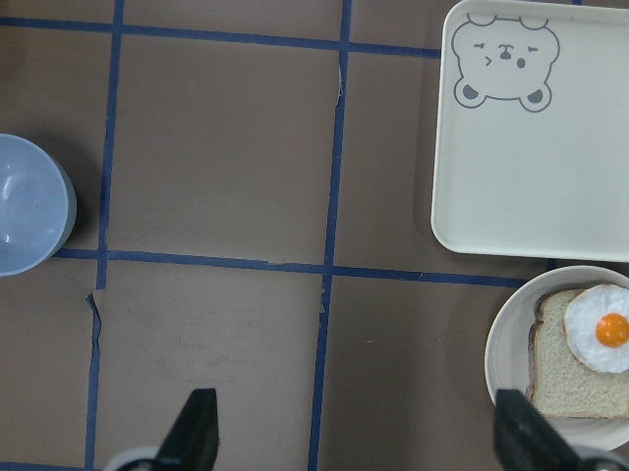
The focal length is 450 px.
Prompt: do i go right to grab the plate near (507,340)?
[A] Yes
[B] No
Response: [A] Yes

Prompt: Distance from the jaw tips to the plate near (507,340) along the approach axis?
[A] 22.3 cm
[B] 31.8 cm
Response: [B] 31.8 cm

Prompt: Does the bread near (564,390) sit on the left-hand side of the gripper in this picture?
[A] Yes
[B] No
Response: [B] No

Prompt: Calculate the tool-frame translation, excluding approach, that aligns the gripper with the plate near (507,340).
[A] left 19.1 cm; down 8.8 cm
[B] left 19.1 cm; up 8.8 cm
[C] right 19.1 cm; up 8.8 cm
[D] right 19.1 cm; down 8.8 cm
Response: [D] right 19.1 cm; down 8.8 cm

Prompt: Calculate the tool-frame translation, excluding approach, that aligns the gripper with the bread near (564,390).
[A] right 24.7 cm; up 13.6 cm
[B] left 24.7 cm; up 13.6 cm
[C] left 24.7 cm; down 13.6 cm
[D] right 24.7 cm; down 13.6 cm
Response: [D] right 24.7 cm; down 13.6 cm

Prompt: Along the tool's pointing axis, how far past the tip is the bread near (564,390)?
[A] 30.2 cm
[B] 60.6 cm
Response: [A] 30.2 cm

